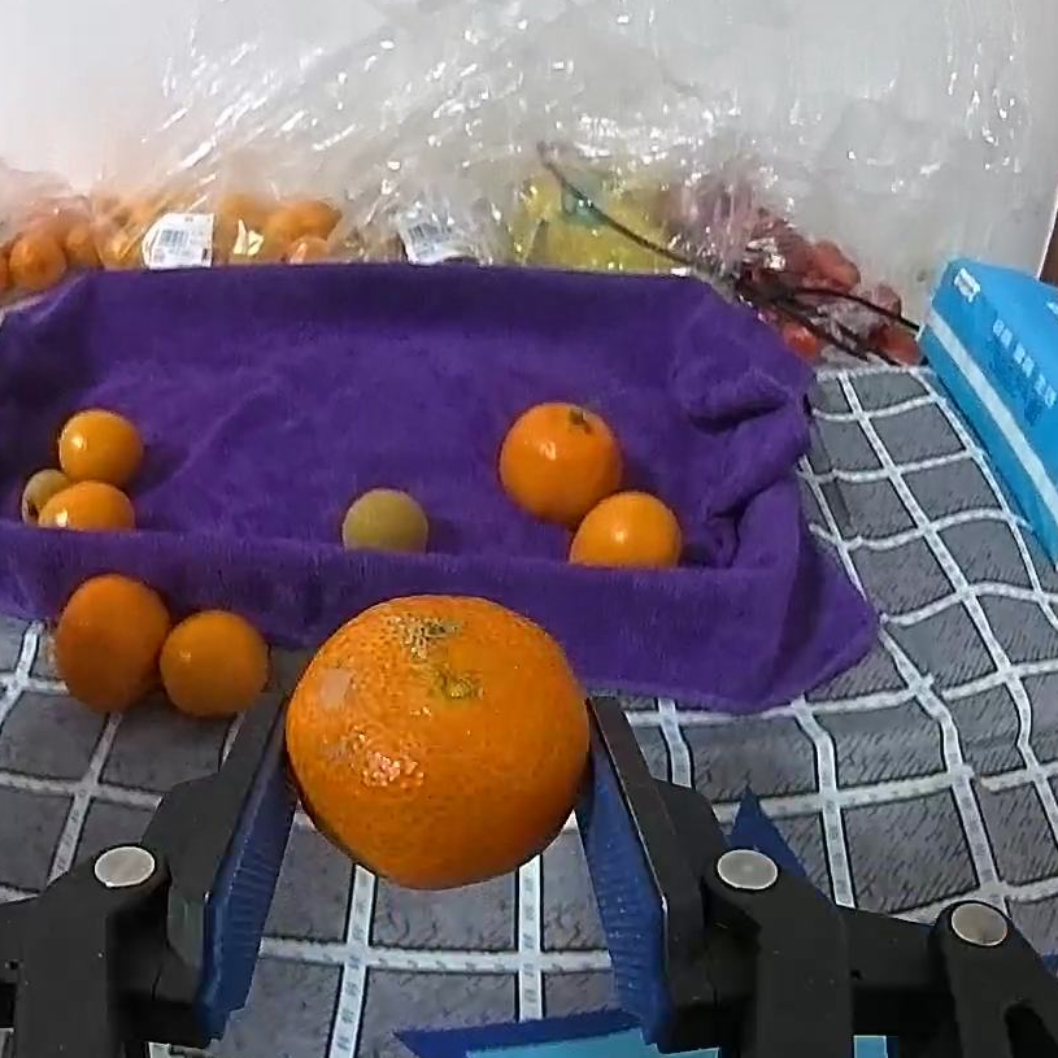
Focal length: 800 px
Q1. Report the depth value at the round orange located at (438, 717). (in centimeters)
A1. I'd estimate 9.6 centimeters.

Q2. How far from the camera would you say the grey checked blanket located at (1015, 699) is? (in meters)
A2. Close to 0.206 meters.

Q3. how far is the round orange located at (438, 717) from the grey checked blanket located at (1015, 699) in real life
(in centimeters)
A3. Around 22.1 centimeters.

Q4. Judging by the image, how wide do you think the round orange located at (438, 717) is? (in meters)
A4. 0.040 meters, roughly.

